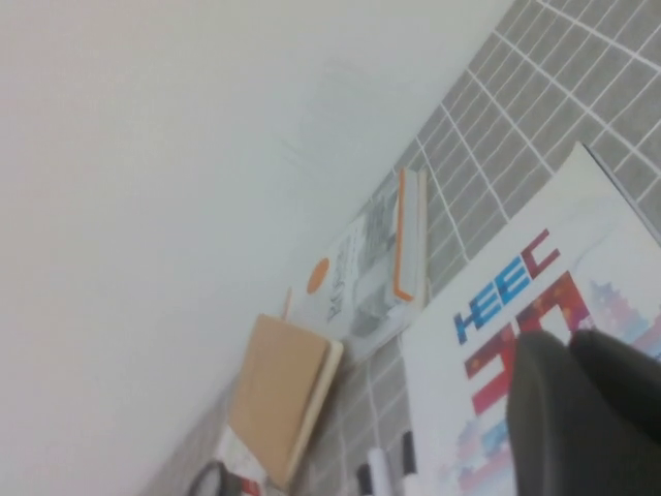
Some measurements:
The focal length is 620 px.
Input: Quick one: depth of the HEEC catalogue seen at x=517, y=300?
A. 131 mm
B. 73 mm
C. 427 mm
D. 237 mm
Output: C
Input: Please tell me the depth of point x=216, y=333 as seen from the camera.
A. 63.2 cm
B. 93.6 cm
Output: B
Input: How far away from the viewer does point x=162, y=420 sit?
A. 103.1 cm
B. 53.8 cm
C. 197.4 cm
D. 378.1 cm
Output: A
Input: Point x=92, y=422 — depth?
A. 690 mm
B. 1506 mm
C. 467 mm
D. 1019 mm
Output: D
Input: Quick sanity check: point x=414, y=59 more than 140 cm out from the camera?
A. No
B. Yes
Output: A
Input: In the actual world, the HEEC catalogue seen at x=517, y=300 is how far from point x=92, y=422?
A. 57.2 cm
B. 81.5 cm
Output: B
